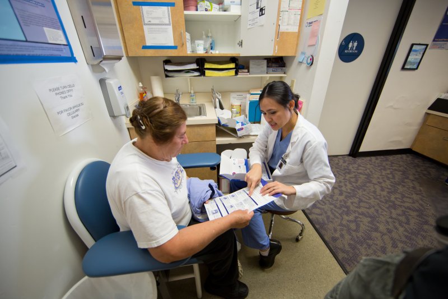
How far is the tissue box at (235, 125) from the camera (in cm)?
173.7
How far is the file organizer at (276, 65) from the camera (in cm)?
199.3
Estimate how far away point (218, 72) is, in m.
1.85
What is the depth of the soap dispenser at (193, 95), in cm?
205.3
